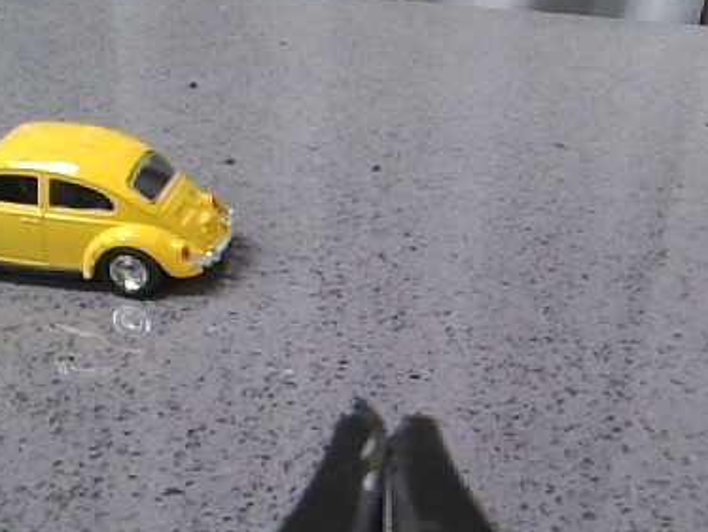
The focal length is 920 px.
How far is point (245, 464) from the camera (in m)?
0.222
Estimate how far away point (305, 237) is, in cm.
32.5
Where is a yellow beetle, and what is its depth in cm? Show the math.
Pixel: (69, 195)
Endpoints: (43, 268), (61, 121)
Size in the image = sqrt((61 - 43)**2 + (268 - 121)**2) = 148 px
Real size ~ 4.7 cm
Depth = focal length * real size / size in the image = 920 * 4.7 / 148 = 29.2 cm
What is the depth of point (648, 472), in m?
0.231
